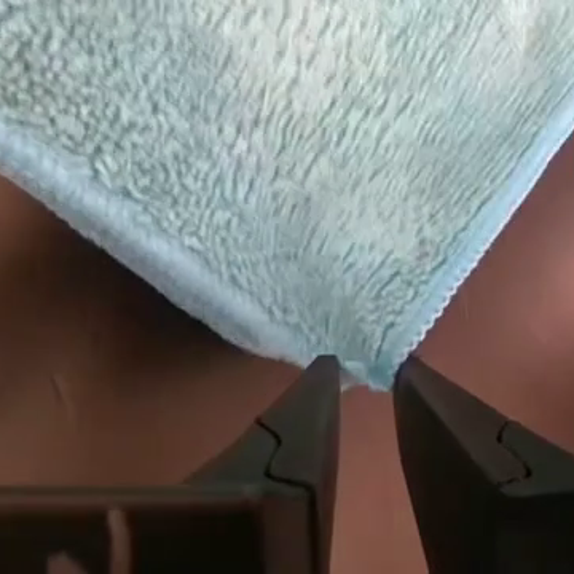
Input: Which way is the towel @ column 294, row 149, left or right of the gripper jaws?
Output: left
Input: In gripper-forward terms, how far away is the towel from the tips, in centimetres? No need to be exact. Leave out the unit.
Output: 2
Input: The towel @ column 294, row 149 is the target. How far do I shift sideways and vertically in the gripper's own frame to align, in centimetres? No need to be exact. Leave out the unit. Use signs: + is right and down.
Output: -2, -5
